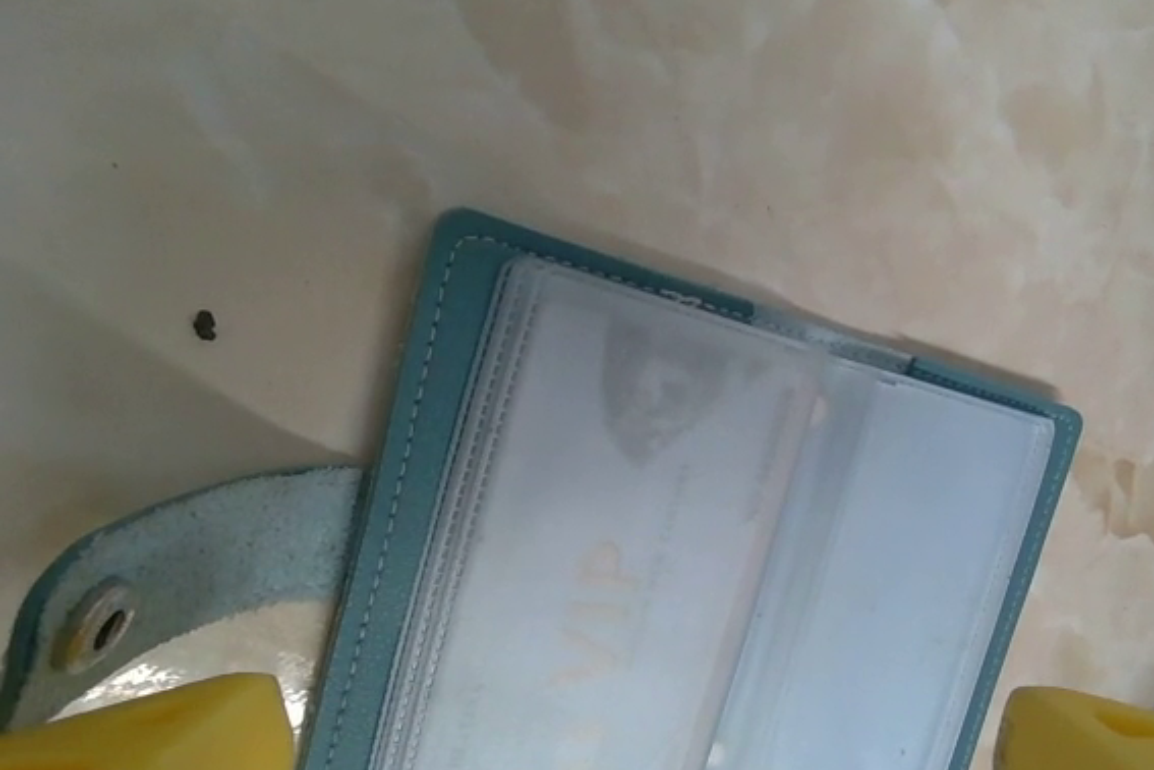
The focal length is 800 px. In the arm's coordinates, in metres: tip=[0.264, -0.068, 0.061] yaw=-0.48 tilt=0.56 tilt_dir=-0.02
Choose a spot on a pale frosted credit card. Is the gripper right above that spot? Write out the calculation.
Pale frosted credit card: at (654, 420)
Where the gripper would land: (519, 593)
Gap right in the image ~ 0.025 m
Gap up in the image ~ 0.025 m
Image right, in the arm's axes = (cos(yaw), sin(yaw)) = (cos(-0.48), sin(-0.48)) = (0.887, -0.462)
Image up, in the arm's axes = (-sin(yaw), cos(yaw)) = (0.462, 0.887)
Move = gap right * image right + gap up * image up = 0.025 * (0.887, -0.462) + 0.025 * (0.462, 0.887) = (0.034, 0.011) m
Target = tip + move = (0.264, -0.068) + (0.034, 0.011) = (0.298, -0.057) m
Length of the move = sqrt(0.034**2 + 0.011**2) = 0.036 m
Lined up (within 0.02 m)? 0.036 >= 0.02, so no
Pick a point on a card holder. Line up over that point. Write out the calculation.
Card holder: at (703, 563)
Where the gripper would land: (519, 593)
Gap right in the image ~ 0.034 m
Gap up in the image ~ -0.001 m
Image right, in the arm's axes = (cos(yaw), sin(yaw)) = (cos(-0.48), sin(-0.48)) = (0.887, -0.462)
Image up, in the arm's axes = (-sin(yaw), cos(yaw)) = (0.462, 0.887)
Move = gap right * image right + gap up * image up = 0.034 * (0.887, -0.462) + (-0.001) * (0.462, 0.887) = (0.030, -0.017) m
Target = tip + move = (0.264, -0.068) + (0.030, -0.017) = (0.294, -0.085) m
Length of the move = sqrt(0.030**2 + (-0.017)**2) = 0.034 m
Lined up already (within 0.02 m)? 0.034 >= 0.02, so no
